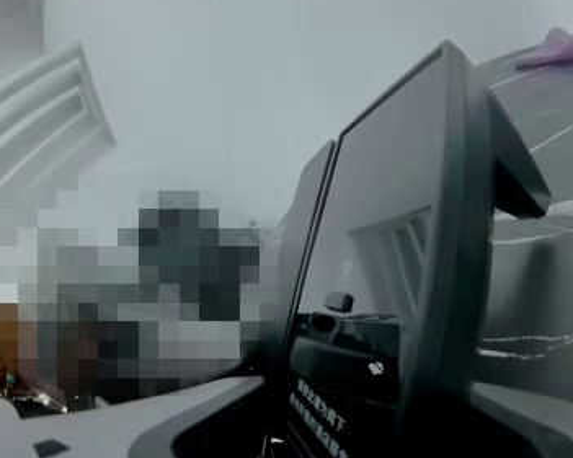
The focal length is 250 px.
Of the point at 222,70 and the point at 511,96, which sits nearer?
the point at 511,96

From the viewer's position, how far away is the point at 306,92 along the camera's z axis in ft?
2.451

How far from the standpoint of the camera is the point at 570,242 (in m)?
0.079

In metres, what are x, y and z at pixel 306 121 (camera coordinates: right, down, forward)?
(0.056, -0.365, 0.817)

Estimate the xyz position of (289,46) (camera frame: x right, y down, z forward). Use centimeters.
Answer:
(-1.4, -54.6, 67.3)

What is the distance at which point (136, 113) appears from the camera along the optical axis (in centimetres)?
125.1

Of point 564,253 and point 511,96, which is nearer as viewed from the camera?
point 564,253

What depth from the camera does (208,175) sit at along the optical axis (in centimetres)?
131.2

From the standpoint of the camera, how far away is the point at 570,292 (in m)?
0.066

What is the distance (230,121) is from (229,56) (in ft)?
0.834

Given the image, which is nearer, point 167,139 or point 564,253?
point 564,253

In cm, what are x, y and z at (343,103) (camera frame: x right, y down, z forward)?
(15.8, -38.5, 70.5)

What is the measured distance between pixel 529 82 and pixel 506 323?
14.90 inches

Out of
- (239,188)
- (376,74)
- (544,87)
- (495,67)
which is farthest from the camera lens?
(239,188)

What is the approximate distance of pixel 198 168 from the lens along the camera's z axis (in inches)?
51.70

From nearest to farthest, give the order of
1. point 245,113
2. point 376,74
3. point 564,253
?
1. point 564,253
2. point 376,74
3. point 245,113

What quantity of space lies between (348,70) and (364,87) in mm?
66

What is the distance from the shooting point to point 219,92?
0.916 meters

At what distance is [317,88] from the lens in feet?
2.360

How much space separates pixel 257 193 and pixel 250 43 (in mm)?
639

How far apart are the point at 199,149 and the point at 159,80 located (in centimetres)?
36.1

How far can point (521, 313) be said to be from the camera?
8.1 cm

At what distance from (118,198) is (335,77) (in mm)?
1330
